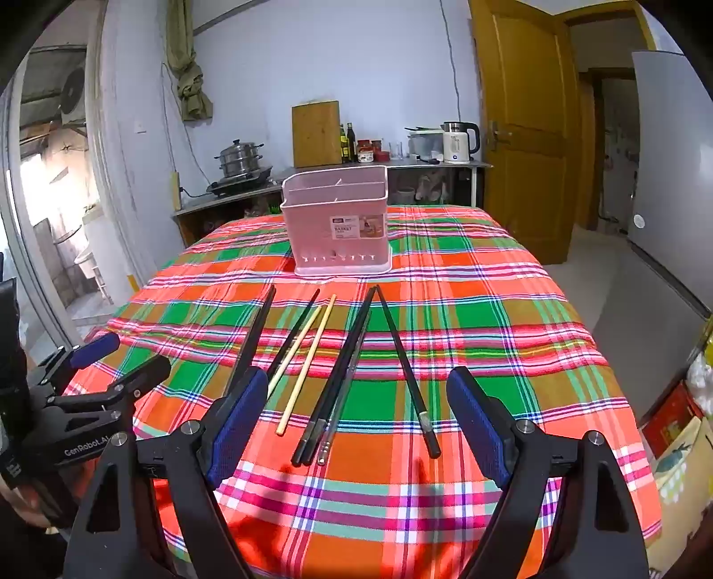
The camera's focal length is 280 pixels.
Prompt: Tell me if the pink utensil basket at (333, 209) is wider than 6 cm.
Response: Yes.

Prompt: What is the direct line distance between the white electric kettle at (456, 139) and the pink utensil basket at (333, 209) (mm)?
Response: It's about 1245 mm.

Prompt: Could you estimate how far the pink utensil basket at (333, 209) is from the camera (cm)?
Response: Close to 34.6 cm.

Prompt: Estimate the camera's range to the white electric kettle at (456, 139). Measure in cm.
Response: It's roughly 119.0 cm from the lens.

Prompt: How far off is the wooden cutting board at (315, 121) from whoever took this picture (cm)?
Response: I'd estimate 148.6 cm.

